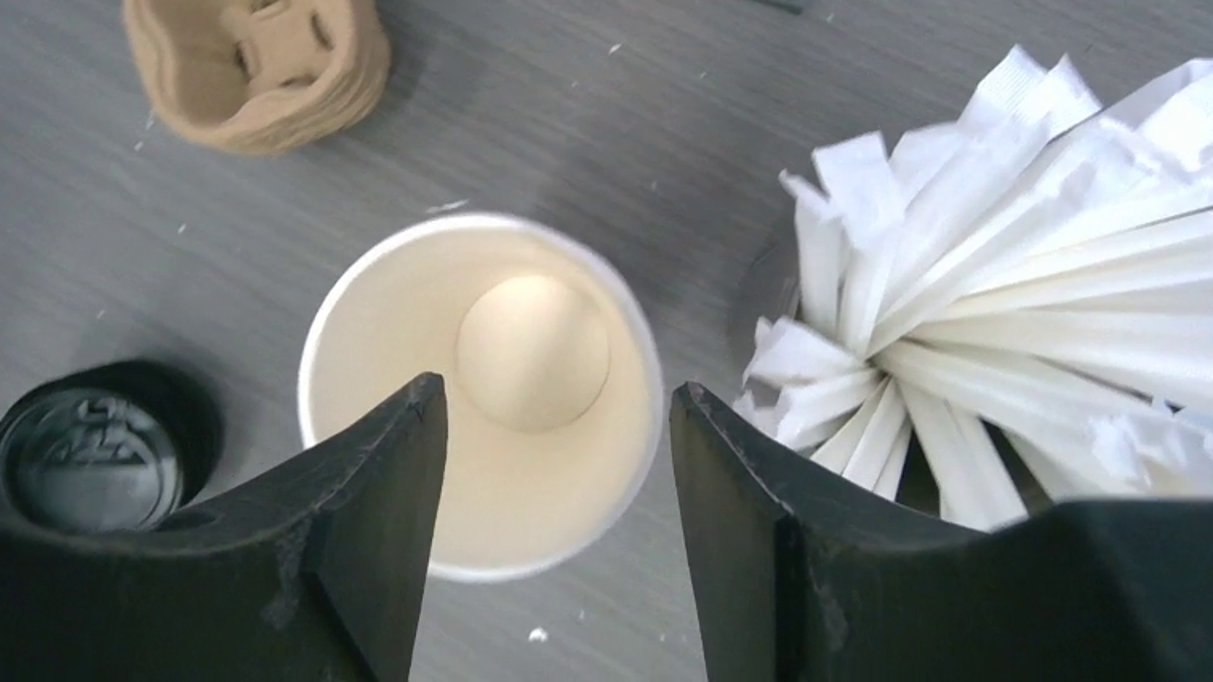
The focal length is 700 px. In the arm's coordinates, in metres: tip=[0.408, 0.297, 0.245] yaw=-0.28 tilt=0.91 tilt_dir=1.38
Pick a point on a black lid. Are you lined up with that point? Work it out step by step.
Black lid: pixel (101, 449)
Spot straight below the gripper: (591, 366)
Offset right in the image ≈ -0.256 m
Offset up in the image ≈ -0.049 m
Image right, in the arm's axes = (cos(yaw), sin(yaw)) = (cos(-0.28), sin(-0.28)) = (0.961, -0.276)
Image up, in the arm's axes = (-sin(yaw), cos(yaw)) = (0.276, 0.961)
Move = offset right · image right + offset up · image up = -0.256 · (0.961, -0.276) + (-0.049) · (0.276, 0.961) = (-0.260, 0.024) m
Target = tip + move = (0.408, 0.297) + (-0.260, 0.024) = (0.148, 0.321) m
Length of the move = √((-0.260)² + 0.024²) = 0.261 m
Lined up (within 0.02 m)? 0.261 ≥ 0.02, so no
